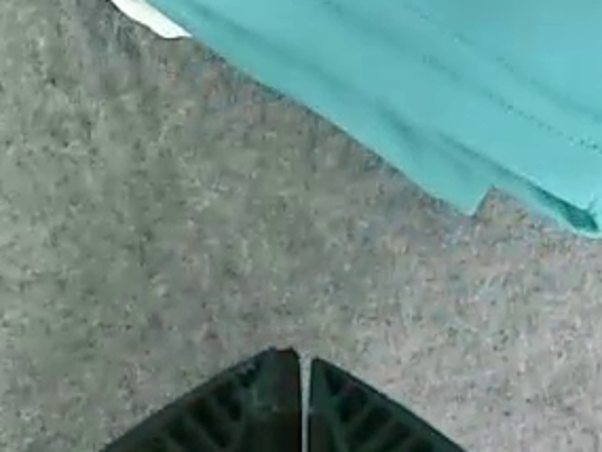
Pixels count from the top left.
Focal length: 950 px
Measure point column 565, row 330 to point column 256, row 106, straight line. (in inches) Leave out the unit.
4.1

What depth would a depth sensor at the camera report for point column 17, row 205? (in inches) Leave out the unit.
9.6

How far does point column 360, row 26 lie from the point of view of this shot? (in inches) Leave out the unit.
7.0

